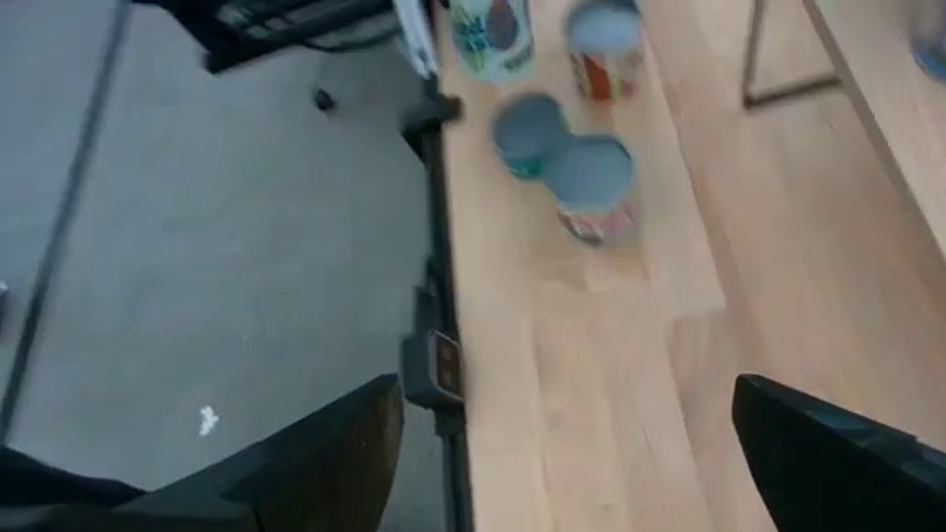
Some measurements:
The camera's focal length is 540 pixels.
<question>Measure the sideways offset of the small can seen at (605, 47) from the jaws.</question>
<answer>5.0 cm to the right or so.</answer>
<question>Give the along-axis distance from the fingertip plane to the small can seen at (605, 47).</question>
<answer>About 35.8 cm, forward only.</answer>
